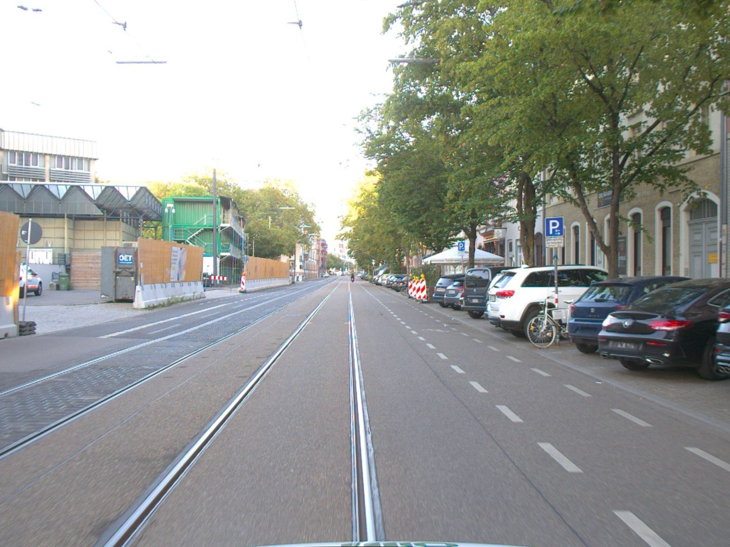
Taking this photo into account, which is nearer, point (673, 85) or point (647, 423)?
point (647, 423)

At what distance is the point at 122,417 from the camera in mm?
7801

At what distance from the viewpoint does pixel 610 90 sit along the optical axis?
1455cm

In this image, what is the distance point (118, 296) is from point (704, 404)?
31920 mm

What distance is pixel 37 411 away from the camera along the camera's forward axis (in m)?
8.19

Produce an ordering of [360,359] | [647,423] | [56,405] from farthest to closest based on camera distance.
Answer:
1. [360,359]
2. [56,405]
3. [647,423]

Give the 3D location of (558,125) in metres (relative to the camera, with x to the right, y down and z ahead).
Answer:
(4.78, -3.49, 18.26)

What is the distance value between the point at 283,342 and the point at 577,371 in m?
6.70

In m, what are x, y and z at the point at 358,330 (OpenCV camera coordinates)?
(-0.17, 1.47, 20.07)

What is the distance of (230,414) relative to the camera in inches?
315

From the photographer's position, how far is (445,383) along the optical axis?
10.5 metres

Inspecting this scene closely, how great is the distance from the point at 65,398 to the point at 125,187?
61220 mm

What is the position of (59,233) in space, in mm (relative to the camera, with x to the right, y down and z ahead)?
(-29067, -3643, 69858)

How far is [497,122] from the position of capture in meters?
18.1

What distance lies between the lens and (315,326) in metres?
21.7

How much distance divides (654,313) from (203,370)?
6.91 meters

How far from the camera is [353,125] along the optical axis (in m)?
35.5

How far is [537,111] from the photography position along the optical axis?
1653cm

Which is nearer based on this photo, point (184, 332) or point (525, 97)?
point (525, 97)

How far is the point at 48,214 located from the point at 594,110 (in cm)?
6031

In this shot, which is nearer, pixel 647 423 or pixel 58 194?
pixel 647 423

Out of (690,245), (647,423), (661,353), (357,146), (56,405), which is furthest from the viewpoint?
(357,146)

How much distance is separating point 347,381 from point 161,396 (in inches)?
104
